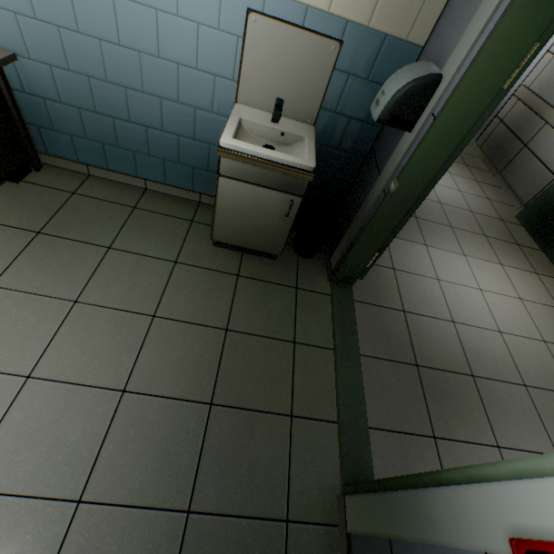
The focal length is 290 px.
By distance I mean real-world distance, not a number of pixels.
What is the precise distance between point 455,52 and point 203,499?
100 inches

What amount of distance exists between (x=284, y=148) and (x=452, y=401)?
2.23 m

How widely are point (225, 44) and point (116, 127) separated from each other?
1.10 metres

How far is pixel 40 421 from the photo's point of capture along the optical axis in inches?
59.1

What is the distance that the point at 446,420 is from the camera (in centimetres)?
205

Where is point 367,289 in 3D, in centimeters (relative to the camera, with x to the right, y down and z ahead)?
(82, 11, 265)

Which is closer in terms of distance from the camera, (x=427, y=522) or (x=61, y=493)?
(x=427, y=522)

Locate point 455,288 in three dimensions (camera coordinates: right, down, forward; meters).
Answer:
(1.82, 0.12, 2.97)

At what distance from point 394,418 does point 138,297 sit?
6.40ft

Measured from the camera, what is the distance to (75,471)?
1418mm

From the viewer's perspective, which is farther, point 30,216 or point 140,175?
point 140,175

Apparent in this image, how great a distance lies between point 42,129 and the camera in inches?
93.5

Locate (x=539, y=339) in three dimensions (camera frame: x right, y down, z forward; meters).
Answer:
(2.55, 0.60, 2.81)

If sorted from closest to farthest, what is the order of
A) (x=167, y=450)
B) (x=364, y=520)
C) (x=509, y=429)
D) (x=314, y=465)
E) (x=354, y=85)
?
(x=364, y=520) < (x=167, y=450) < (x=314, y=465) < (x=354, y=85) < (x=509, y=429)

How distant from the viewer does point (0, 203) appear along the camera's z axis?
7.33ft

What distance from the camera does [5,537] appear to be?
124 centimetres

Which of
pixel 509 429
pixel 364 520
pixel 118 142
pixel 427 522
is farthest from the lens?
pixel 118 142

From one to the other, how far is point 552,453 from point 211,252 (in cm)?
223

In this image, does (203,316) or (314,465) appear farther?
(203,316)

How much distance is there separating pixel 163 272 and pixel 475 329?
110 inches

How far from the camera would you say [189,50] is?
1886mm

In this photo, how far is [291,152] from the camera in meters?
2.02

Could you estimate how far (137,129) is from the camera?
2.31 meters
